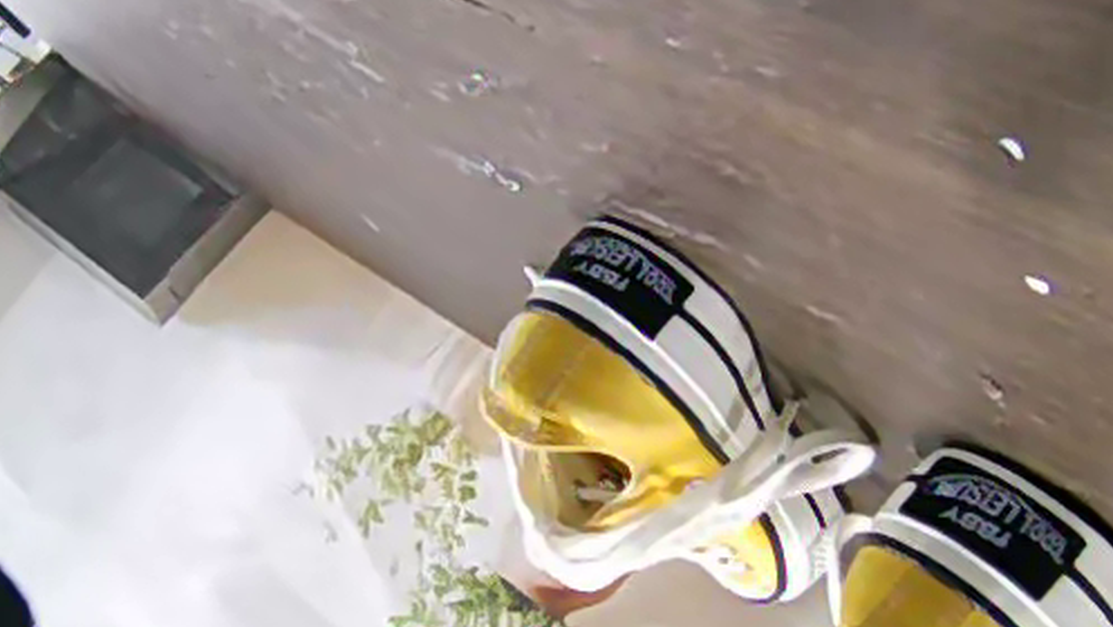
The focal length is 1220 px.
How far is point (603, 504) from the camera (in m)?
0.38
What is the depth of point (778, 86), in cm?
21.5
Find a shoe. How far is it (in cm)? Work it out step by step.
Location: (677, 464)
Opposite edges: (540, 566), (755, 347)
Size in pixels = √((755 - 540)² + (566 - 347)²) = 307 px
Physical size ≈ 9.4 cm
Distance = focal length × physical size / size in pixels = 1220 × 9.4 / 307 = 37.4 cm
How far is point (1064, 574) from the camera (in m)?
0.29
